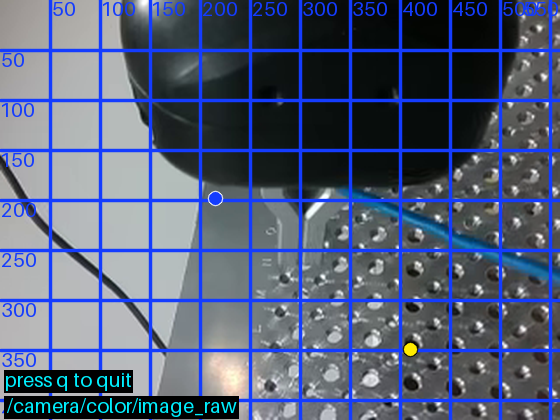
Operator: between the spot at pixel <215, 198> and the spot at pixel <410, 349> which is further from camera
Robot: the spot at pixel <215, 198>
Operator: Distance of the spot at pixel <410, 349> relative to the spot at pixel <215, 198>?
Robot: 0.147 m
